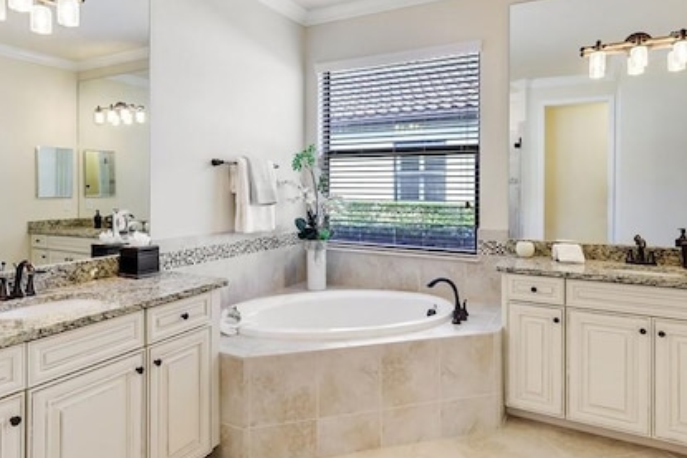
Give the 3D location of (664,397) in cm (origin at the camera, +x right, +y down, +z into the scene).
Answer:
(157, 82, 250)

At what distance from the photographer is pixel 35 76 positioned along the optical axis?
207 centimetres

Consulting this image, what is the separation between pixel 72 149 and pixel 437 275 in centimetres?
242

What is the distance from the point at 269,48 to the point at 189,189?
131 centimetres

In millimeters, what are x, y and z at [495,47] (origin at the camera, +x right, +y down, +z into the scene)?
(1000, -1208, 3206)

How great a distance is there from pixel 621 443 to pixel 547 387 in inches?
17.2

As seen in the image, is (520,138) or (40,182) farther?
(520,138)

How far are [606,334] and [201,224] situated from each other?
91.1 inches

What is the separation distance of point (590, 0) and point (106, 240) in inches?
121

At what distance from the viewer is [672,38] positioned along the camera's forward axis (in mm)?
2811

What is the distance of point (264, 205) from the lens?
10.5 ft

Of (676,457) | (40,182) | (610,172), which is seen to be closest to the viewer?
(40,182)

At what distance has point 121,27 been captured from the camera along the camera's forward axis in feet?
7.80

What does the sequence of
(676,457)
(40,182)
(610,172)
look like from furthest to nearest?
(610,172), (676,457), (40,182)

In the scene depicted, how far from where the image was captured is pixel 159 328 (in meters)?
2.00

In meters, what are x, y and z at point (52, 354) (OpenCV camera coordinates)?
(-0.96, 0.41, 1.58)

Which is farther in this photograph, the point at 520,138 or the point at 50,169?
the point at 520,138

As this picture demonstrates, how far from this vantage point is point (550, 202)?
3163 mm

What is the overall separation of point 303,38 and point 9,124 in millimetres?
2418

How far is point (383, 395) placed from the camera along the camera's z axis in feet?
8.46

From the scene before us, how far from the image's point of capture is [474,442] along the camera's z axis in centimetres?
266

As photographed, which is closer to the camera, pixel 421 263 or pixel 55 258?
pixel 55 258

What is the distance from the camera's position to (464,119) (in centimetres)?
343
